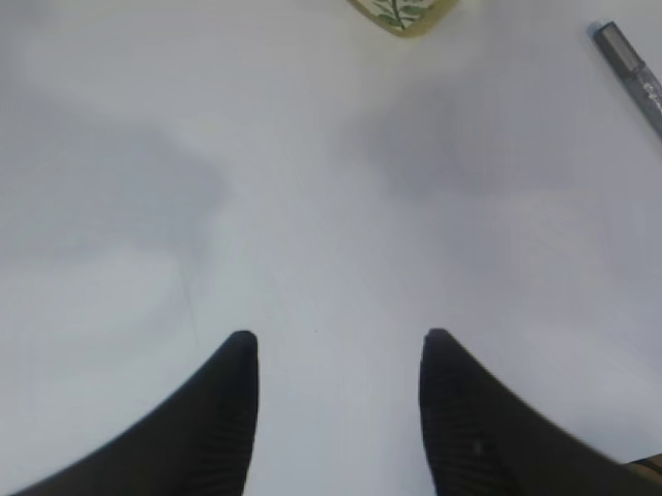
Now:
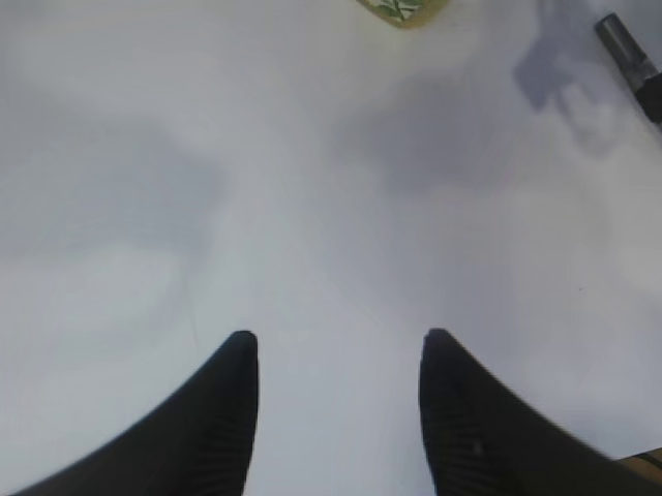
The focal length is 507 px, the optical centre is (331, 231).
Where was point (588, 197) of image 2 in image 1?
[587, 202]
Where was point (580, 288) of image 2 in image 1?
[581, 292]
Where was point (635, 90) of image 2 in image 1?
[635, 98]
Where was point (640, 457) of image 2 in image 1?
[642, 463]
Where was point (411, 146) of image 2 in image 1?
[412, 151]
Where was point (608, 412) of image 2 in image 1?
[609, 416]
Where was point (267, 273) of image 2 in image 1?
[271, 276]
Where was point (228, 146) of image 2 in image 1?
[233, 151]
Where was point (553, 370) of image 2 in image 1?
[554, 373]
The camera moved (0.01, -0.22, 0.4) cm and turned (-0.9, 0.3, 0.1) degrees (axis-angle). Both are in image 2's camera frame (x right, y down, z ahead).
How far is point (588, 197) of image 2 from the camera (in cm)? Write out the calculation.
In image 1: (587, 202)
Lens distortion: small
Corrected for the turn = (587, 202) rotated by (0.9, -0.3, -0.1) degrees = (584, 194)
Disparity in x = 584 − 588 = -4 px, too small to triangulate
Depth ≈ 28.1 cm
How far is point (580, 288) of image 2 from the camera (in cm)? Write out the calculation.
In image 1: (581, 292)
Lens distortion: small
Corrected for the turn = (581, 292) rotated by (0.9, -0.3, -0.1) degrees = (577, 283)
Disparity in y = 283 − 288 = -5 px, too small to triangulate
Depth ≈ 28.4 cm
